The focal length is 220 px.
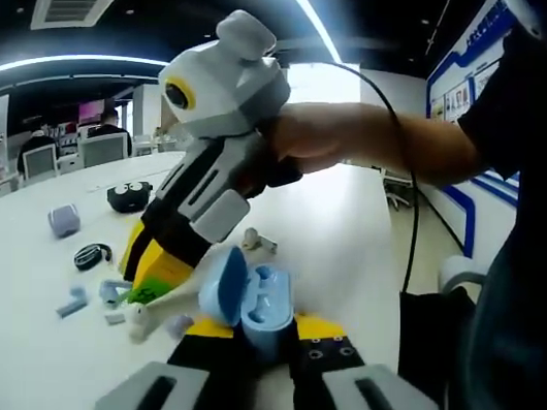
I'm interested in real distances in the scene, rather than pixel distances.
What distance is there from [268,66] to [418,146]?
0.554ft

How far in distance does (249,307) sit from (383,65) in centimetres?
513.6

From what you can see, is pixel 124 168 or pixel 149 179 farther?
pixel 124 168

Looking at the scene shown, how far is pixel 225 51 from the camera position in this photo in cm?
10.3

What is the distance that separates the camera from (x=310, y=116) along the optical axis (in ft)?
0.52

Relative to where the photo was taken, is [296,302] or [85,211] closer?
[296,302]

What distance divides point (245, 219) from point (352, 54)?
480.9cm

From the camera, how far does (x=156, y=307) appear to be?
119 mm

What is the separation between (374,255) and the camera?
0.20 m

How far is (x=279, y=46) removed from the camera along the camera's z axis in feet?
11.57

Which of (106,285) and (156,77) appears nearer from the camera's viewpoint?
(106,285)

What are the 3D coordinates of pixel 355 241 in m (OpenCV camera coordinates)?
(0.091, 0.039, 0.226)

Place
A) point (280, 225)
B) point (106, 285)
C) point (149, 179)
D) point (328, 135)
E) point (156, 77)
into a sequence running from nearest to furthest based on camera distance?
point (106, 285) → point (328, 135) → point (280, 225) → point (149, 179) → point (156, 77)

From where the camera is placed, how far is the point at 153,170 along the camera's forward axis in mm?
570

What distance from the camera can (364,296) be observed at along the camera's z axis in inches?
5.58

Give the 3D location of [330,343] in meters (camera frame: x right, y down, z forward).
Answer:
(0.024, 0.057, 0.075)

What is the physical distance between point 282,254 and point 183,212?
10.8 centimetres

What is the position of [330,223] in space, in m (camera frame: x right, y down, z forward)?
(0.072, 0.023, 0.268)

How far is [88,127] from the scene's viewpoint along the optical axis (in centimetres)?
208.9

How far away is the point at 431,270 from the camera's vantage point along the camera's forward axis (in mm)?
1292

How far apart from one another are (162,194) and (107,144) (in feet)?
6.25

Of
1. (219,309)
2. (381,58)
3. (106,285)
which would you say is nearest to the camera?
(219,309)

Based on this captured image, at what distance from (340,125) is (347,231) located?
5.12 inches
